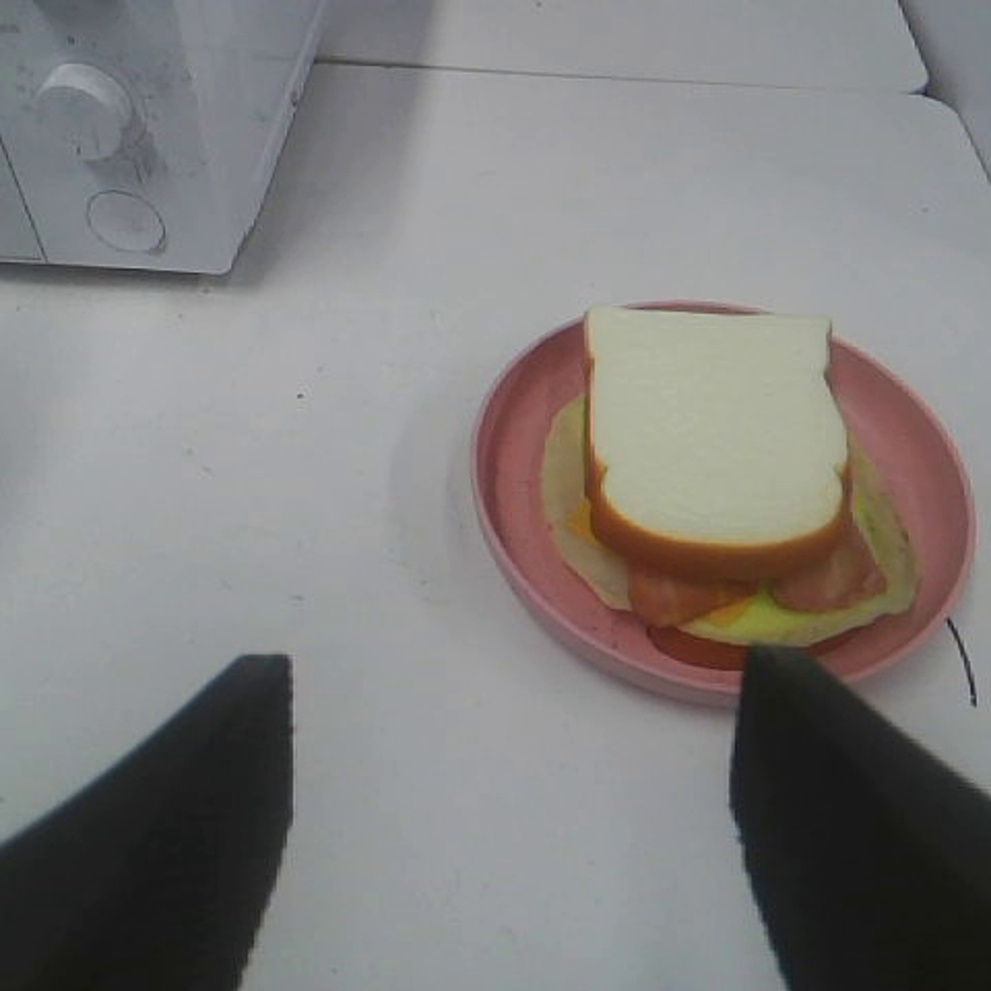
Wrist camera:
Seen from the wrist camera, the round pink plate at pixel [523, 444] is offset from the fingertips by 11mm right.
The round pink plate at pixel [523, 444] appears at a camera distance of 448mm.
